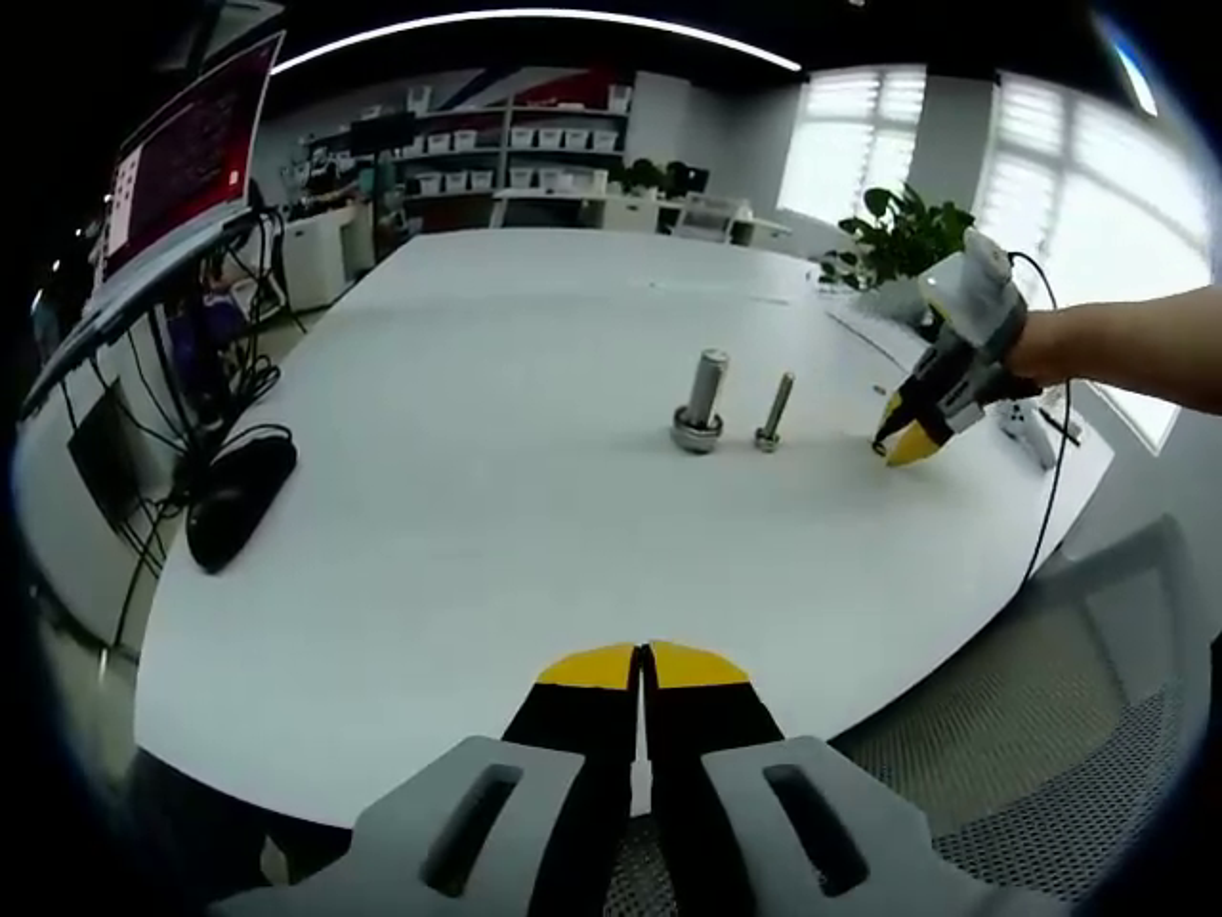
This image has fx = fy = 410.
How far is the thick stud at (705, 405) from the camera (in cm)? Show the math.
True size ≈ 6.8 cm
Edges: (686, 450), (727, 358)
Size in the image = √((727 - 686)² + (450 - 358)²) = 101 px
Depth = focal length · true size / size in the image = 410 · 6.8 / 101 = 27.6 cm
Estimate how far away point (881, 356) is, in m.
0.533
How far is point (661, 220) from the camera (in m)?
3.056
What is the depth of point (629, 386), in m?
0.337
